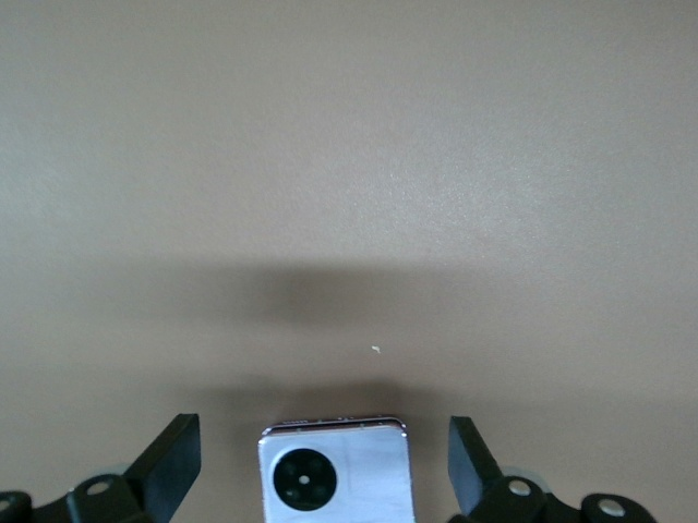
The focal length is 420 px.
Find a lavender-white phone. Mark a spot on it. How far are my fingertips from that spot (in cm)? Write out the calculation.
Where the fingertips would meet: at (325, 425), depth: about 16.4 cm
Lavender-white phone: at (335, 475), depth: about 20.4 cm
Ahead = object depth - fingertip depth = 20.4 - 16.4 = 4.0 cm
Right of the fingertips: about 0.2 cm
Down from the fingertips: about 3.9 cm
Total distance = sqrt(ahead^2 + right^2 + down^2) = sqrt(4.0^2 + 0.2^2 + 3.9^2) = 5.6 cm
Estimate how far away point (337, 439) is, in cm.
20.5
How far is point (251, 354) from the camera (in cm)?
21.9
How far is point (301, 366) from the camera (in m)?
0.219
